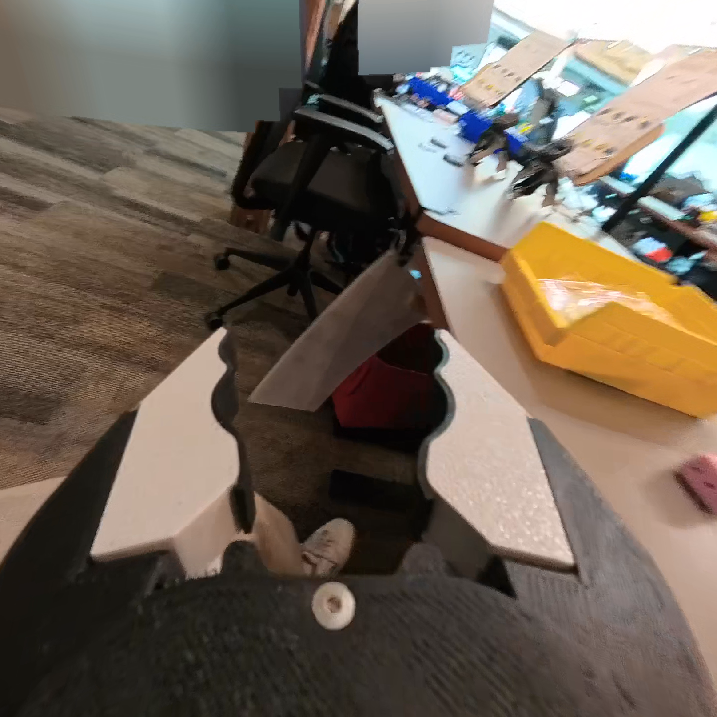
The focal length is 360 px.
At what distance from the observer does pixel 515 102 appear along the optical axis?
15.396 ft

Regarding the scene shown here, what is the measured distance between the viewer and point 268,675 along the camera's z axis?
0.04m

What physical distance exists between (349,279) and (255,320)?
65.4 cm

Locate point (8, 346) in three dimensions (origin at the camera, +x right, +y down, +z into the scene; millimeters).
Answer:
(-952, -35, 909)

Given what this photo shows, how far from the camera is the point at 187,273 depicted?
4.620 ft

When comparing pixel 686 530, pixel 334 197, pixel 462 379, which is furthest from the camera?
pixel 334 197

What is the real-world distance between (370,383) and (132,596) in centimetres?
97.9

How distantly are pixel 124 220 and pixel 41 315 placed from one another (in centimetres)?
67.0

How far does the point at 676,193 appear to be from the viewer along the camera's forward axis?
3140 millimetres

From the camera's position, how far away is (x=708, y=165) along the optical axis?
5.14m

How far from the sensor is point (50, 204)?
1.38 metres

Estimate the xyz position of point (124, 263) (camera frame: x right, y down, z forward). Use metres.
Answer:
(-0.894, -0.367, 1.306)

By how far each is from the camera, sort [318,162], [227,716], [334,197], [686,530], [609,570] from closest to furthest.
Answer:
[227,716]
[609,570]
[686,530]
[318,162]
[334,197]

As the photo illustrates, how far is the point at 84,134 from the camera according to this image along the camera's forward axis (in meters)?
1.88

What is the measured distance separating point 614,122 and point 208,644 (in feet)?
5.13

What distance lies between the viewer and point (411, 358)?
1.21 meters

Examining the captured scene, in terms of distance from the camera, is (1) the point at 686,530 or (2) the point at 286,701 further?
(1) the point at 686,530

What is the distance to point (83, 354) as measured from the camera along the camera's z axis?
0.98m

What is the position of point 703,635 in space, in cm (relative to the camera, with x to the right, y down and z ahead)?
(23.4, 18.9, 26.1)

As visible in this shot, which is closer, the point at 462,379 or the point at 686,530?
the point at 462,379

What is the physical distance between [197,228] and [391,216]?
3.537 feet

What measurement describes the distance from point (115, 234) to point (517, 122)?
1.54 m
